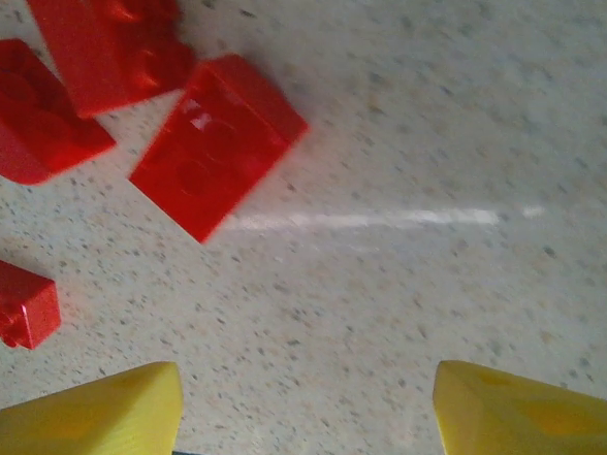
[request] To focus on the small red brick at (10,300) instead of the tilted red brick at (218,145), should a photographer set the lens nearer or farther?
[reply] farther
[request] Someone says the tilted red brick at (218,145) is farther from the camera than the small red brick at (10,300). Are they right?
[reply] no
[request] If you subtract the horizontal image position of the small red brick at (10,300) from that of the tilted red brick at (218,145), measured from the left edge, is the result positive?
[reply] yes
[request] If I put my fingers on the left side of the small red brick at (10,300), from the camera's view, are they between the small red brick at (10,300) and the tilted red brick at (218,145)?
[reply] no
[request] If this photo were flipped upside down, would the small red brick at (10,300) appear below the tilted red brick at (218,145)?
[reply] no
